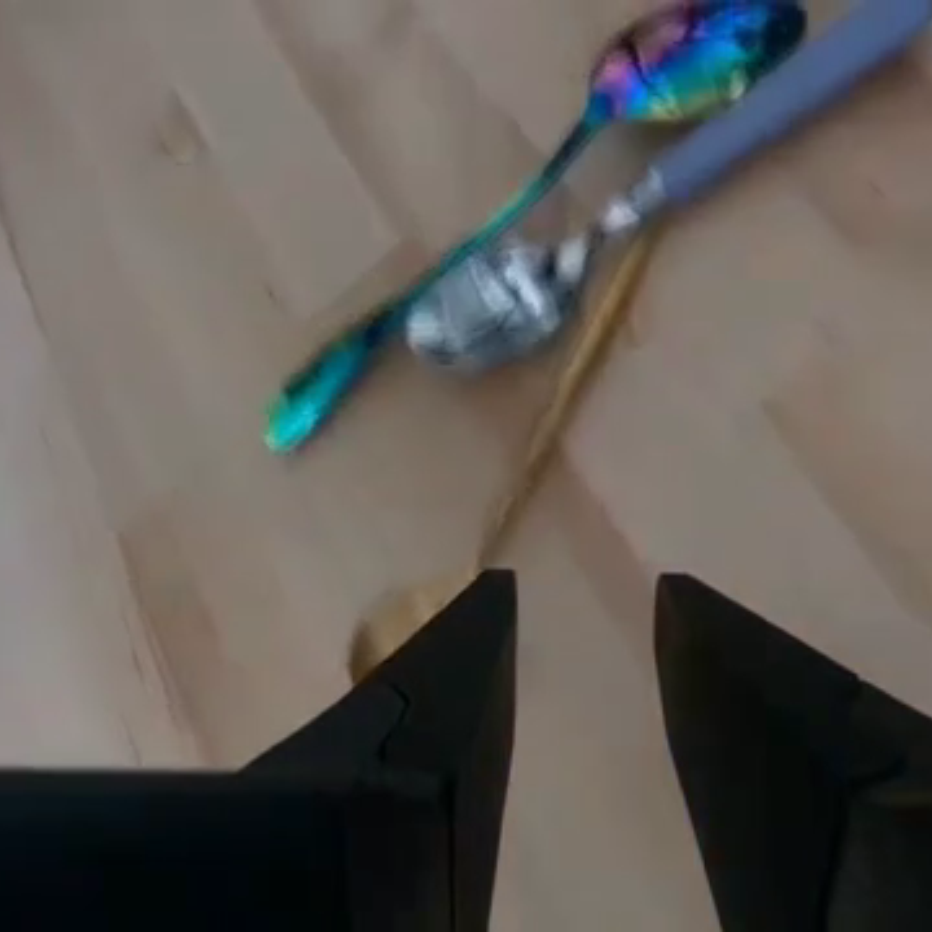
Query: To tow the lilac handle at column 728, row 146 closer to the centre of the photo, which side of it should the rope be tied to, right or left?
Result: left
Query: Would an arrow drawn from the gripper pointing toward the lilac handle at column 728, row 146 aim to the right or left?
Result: right
